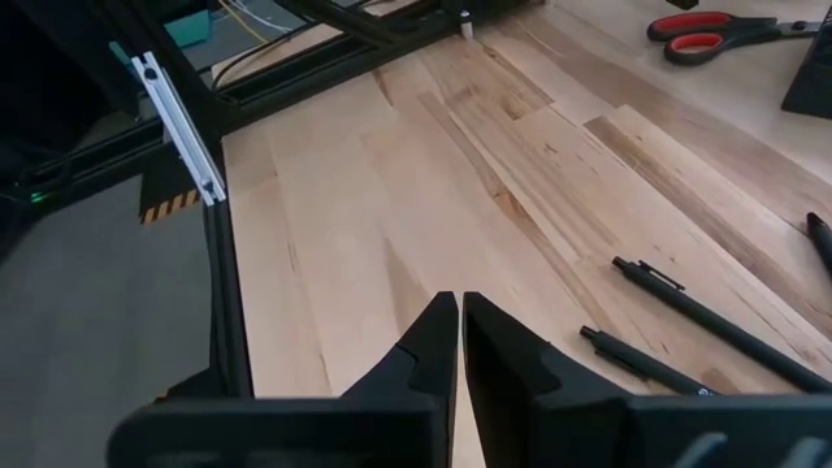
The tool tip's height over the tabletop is 154 millimetres.
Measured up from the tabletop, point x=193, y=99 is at 51 millimetres.
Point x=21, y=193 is 22 millimetres above the tabletop.
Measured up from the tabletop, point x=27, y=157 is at 34 millimetres.
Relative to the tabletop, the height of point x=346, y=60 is 16 millimetres.
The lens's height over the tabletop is 252 millimetres.
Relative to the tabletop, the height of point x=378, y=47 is 22 millimetres.
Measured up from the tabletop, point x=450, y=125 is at 0 millimetres.
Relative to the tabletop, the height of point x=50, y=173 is 21 millimetres.
